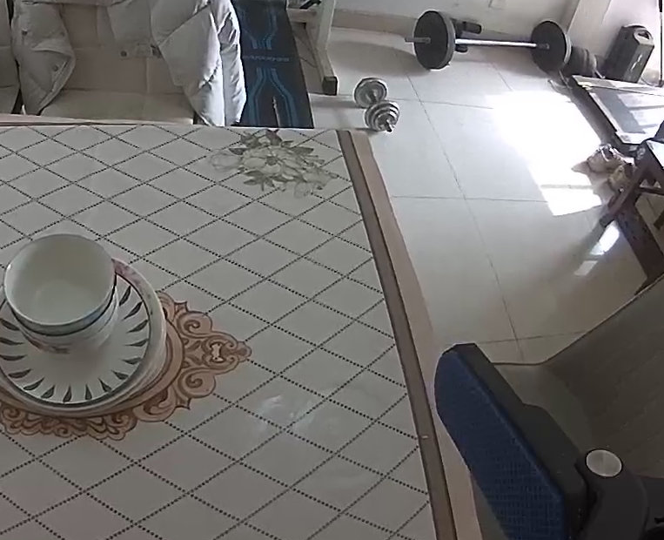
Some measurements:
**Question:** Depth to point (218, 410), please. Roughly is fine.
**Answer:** About 22 inches.

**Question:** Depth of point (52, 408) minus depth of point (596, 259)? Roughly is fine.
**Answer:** About -57 inches.

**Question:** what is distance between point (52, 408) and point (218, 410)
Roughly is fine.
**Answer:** About 7 inches.

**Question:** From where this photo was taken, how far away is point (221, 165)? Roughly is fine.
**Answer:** About 31 inches.

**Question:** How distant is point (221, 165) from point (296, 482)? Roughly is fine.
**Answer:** About 18 inches.

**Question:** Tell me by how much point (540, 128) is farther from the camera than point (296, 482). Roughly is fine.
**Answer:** About 72 inches.

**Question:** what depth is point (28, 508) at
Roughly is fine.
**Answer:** About 17 inches.

